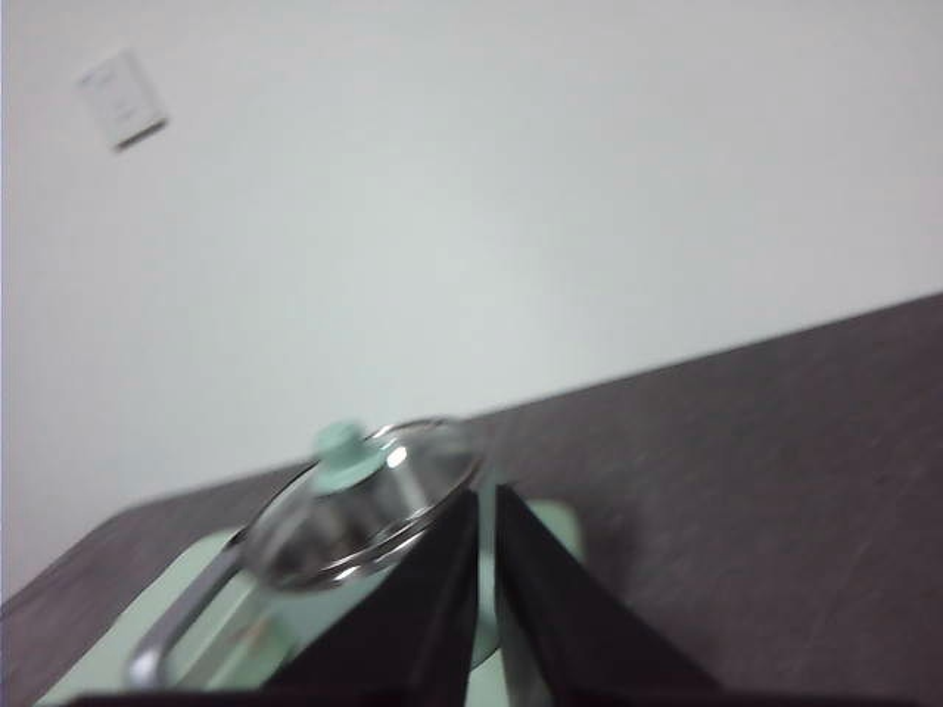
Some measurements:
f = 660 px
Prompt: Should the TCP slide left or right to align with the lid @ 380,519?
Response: Left

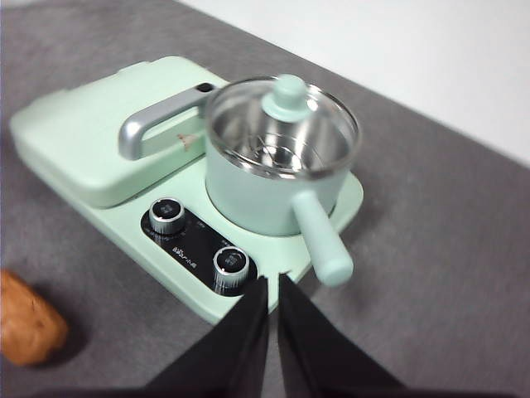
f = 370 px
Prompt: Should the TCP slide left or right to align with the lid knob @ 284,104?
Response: Right

